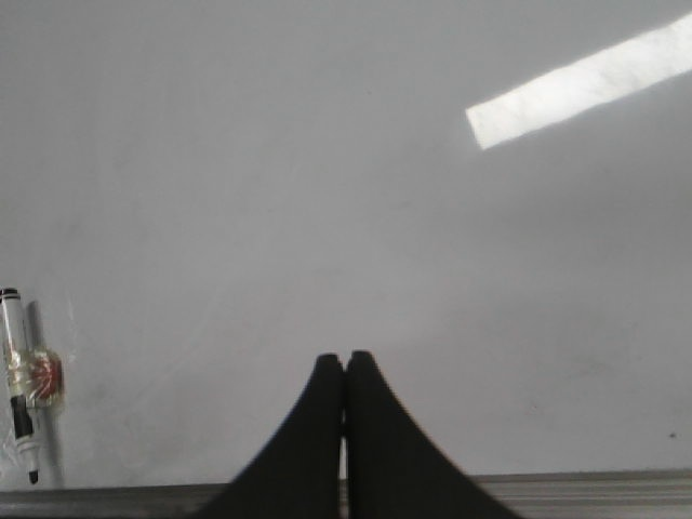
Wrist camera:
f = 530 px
Question: How far is pixel (3, 159) from me, looking through this camera? Reply in plain English.
Answer: Pixel (3, 159) sits about 46.3cm away.

Question: Camera distance of pixel (537, 412)? Reply in plain English.
Answer: Roughly 22.2cm from the viewpoint.

Question: How far does the camera sit from pixel (497, 57)? Reply in plain English.
Answer: Somewhere near 24.7cm.

